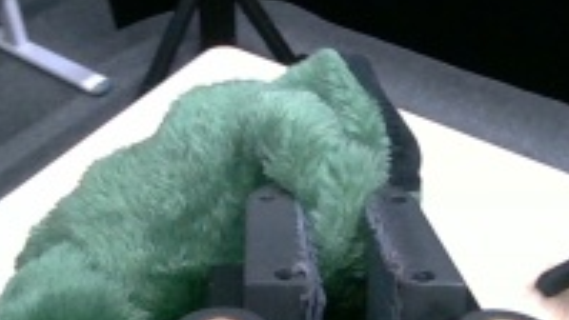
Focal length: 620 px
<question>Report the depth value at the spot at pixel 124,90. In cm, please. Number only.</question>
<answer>180.6</answer>
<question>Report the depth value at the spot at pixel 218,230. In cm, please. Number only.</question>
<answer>11.2</answer>
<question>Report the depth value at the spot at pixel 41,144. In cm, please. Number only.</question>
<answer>161.8</answer>
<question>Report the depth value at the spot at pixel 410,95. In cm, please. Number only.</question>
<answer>176.8</answer>
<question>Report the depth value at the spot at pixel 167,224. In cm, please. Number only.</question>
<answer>11.1</answer>
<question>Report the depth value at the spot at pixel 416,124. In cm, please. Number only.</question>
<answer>64.9</answer>
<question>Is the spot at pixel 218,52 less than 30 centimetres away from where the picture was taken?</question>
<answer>no</answer>
